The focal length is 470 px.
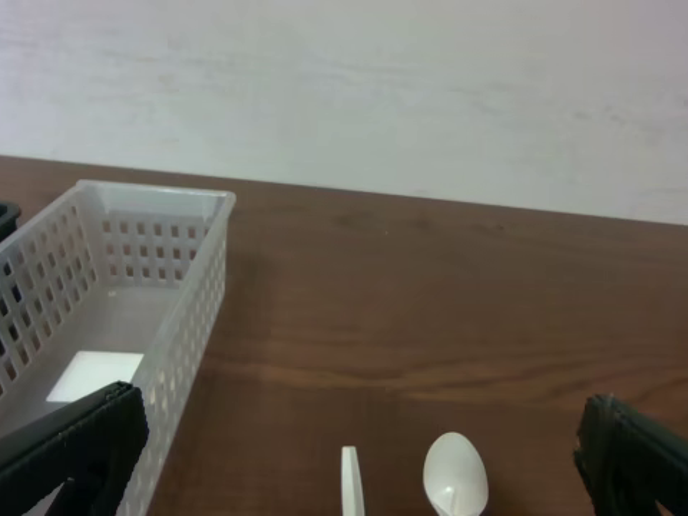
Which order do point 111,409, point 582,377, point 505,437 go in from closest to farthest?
point 111,409, point 505,437, point 582,377

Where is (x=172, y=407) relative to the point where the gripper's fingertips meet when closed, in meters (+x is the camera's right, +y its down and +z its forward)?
(-0.100, 0.051, 0.172)

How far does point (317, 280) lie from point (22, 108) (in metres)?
0.446

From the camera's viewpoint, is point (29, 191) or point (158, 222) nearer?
point (158, 222)

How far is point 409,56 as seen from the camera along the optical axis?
52.9 centimetres

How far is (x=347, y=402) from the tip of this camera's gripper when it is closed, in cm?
22.8

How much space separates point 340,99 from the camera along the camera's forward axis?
0.557 meters

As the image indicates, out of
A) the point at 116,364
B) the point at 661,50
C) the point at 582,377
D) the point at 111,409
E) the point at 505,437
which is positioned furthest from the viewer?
the point at 661,50

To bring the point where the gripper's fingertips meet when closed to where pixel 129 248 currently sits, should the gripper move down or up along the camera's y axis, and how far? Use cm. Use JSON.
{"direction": "up", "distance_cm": 4.2}

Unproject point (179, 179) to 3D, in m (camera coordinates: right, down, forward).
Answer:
(-0.208, -0.099, 0.596)

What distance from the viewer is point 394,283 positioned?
439mm

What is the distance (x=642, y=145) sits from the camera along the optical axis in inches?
22.41

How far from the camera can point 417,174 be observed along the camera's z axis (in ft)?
1.976

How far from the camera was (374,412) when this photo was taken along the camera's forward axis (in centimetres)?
30.8

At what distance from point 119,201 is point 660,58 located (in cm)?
58.9

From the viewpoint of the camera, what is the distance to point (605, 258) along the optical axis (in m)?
0.516

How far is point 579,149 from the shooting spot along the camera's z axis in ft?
1.889

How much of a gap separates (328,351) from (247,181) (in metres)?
0.332

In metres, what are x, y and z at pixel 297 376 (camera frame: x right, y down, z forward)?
(-0.033, 0.084, 0.330)

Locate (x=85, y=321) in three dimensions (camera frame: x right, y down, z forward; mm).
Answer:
(-197, 49, 360)

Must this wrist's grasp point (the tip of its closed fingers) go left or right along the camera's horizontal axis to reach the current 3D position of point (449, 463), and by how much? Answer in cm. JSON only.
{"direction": "right", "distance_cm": 6.0}

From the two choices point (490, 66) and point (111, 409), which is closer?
point (111, 409)

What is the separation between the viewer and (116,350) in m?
0.338

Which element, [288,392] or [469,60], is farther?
[469,60]

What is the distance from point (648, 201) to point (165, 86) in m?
0.636

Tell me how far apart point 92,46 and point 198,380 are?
43.2cm

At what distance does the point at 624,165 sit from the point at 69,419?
0.666 metres
